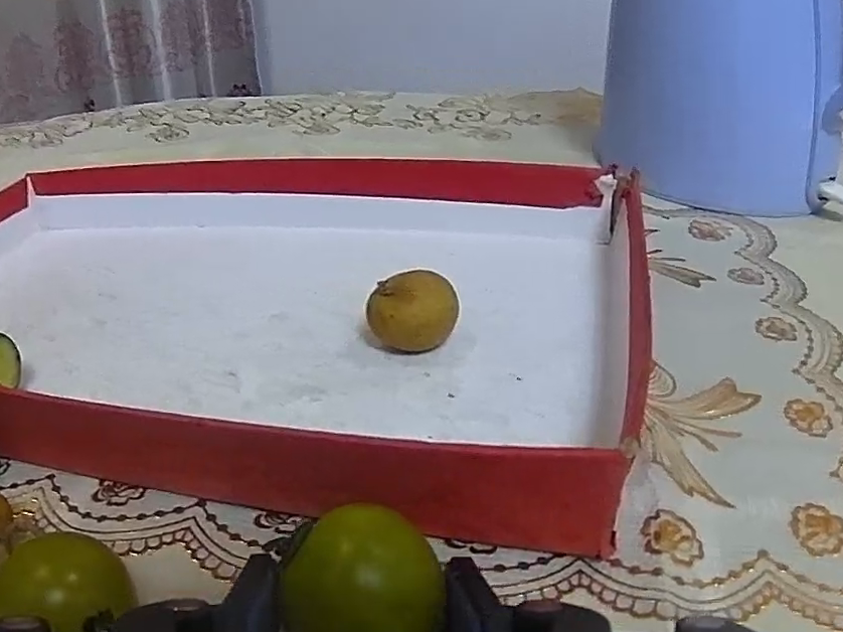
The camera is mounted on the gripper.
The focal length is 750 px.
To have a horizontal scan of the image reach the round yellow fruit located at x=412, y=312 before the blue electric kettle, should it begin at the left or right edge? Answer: Left
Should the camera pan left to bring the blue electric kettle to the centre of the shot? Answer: No
